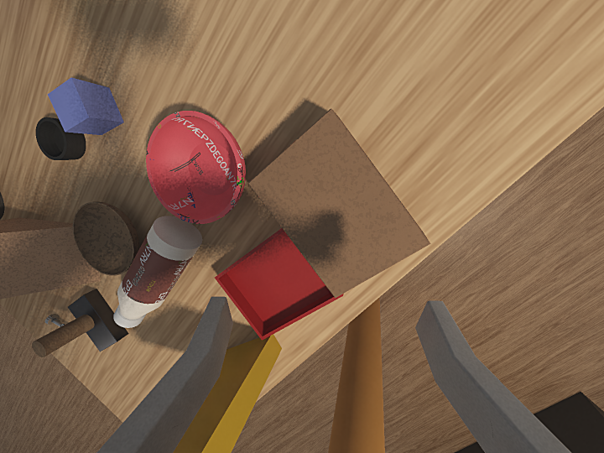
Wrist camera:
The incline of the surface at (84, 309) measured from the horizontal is 1°.
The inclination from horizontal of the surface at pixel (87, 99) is 90°.
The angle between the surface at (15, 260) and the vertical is 44°.
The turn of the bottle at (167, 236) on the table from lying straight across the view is 52°.
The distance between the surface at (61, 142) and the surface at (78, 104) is 87 millimetres.
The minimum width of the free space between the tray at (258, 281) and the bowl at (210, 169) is 39 millimetres.
